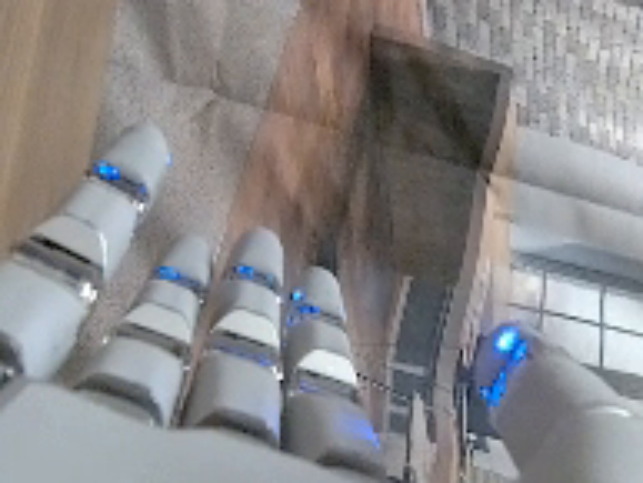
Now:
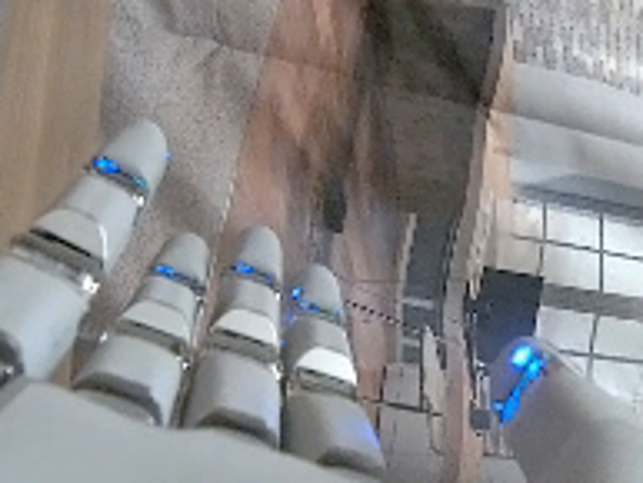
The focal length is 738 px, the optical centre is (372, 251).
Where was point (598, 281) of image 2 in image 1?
[597, 356]
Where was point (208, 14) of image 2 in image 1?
[207, 65]
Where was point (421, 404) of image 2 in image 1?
[407, 477]
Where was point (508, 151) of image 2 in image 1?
[508, 217]
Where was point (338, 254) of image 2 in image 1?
hidden
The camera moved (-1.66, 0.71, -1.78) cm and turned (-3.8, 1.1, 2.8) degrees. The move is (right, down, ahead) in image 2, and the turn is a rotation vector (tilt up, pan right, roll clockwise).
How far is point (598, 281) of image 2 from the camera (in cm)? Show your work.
In image 1: (597, 356)
Lens distortion: small, but non-square pixels can throw off triangulation
Depth by eye ≈ 64.3 cm
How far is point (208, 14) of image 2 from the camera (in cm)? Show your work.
In image 1: (207, 65)
Lens distortion: small, but non-square pixels can throw off triangulation
Depth by eye ≈ 56.6 cm
